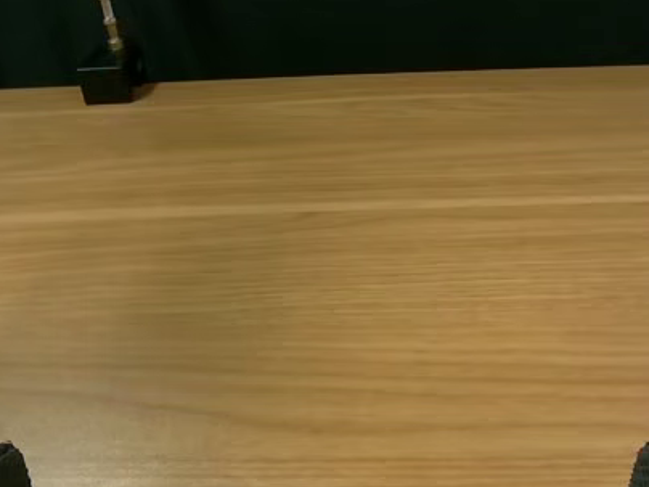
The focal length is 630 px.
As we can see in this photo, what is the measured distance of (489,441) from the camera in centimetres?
26.5

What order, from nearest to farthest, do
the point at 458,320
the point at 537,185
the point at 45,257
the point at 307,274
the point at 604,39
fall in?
the point at 458,320
the point at 307,274
the point at 45,257
the point at 537,185
the point at 604,39

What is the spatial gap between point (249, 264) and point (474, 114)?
0.254 m

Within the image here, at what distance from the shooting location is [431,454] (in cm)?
26.2

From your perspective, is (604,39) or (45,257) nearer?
(45,257)

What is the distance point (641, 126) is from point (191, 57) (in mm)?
479

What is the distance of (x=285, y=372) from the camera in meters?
0.303

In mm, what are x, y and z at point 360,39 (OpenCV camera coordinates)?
(40, -226, 691)

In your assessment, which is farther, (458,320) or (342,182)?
(342,182)

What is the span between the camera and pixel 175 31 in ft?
2.307

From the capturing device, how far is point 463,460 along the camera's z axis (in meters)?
0.258

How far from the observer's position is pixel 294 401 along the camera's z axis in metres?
0.289

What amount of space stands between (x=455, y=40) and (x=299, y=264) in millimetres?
419

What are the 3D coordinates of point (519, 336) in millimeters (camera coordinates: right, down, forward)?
(98, 47, 314)

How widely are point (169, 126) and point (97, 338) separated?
0.254 m

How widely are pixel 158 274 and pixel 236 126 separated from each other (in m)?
0.196

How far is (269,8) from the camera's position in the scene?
681mm

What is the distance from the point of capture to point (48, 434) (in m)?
0.280

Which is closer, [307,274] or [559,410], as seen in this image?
[559,410]

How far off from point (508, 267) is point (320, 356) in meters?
0.125

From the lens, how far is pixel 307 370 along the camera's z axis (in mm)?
303

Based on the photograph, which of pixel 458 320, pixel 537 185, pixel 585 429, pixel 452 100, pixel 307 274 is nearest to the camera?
pixel 585 429

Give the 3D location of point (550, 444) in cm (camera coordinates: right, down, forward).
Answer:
(9.6, 8.5, 26.2)
